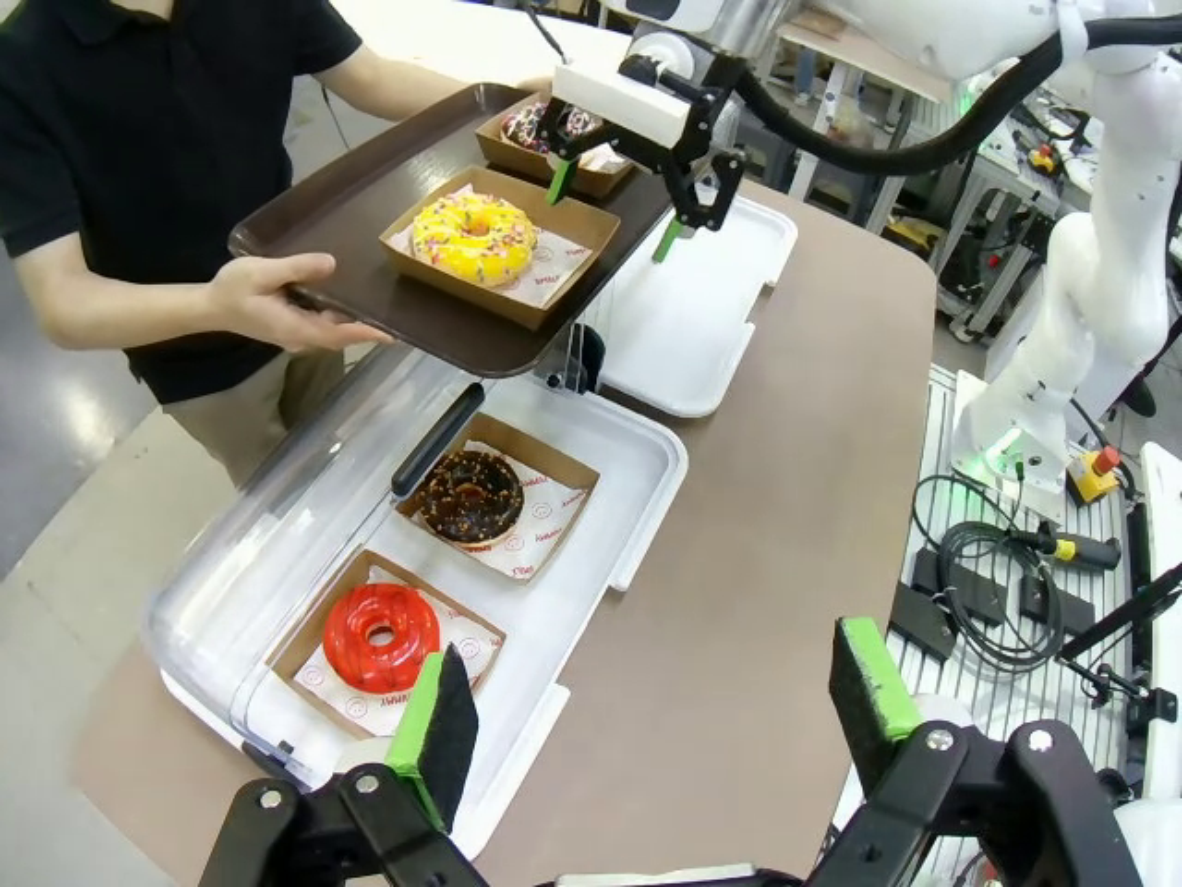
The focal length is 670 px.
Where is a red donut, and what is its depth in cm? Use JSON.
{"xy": [383, 629], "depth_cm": 49.8}
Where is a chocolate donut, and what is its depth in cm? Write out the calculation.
Position in the image: (473, 498)
Endpoints: (436, 533), (507, 462)
Size in pixels = sqrt((507 - 436)^2 + (533 - 462)^2) = 100 px
Real size ≈ 9.1 cm
Depth = focal length * real size / size in pixels = 670 * 9.1 / 100 = 61.0 cm
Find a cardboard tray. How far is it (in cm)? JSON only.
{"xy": [573, 220], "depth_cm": 52.5}
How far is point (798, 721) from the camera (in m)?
0.529
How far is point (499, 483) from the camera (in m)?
0.589
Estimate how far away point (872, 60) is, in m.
1.825
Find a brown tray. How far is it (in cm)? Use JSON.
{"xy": [338, 211], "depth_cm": 52.4}
